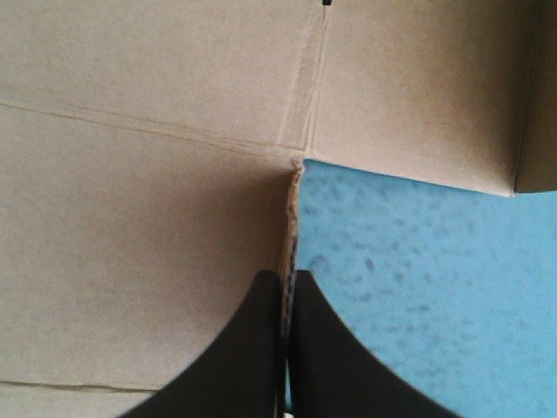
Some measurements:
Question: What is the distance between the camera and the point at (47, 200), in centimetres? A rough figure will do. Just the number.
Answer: 16

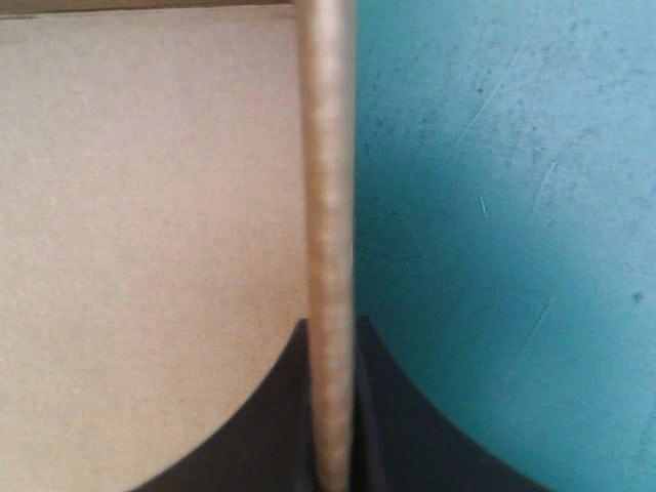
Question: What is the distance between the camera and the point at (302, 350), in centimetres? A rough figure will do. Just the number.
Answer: 10

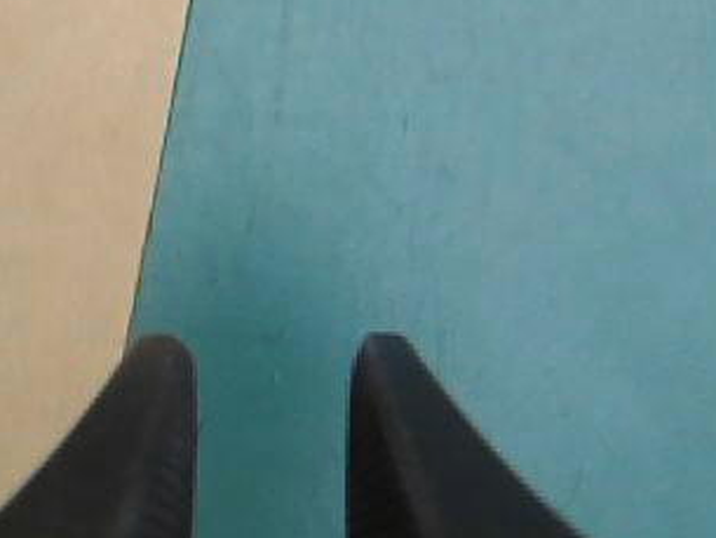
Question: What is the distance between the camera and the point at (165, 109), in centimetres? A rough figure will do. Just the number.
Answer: 32

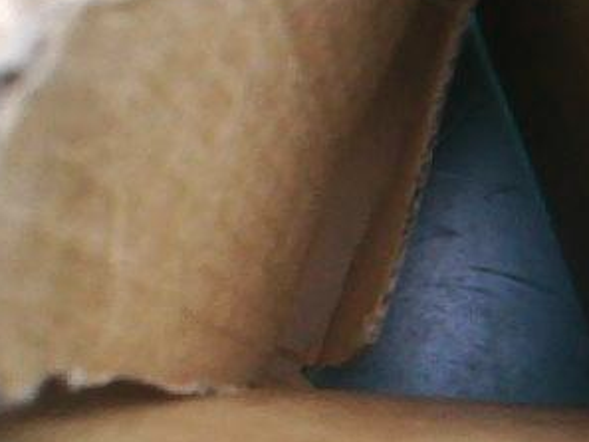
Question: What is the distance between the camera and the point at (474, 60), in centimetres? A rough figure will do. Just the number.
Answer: 24

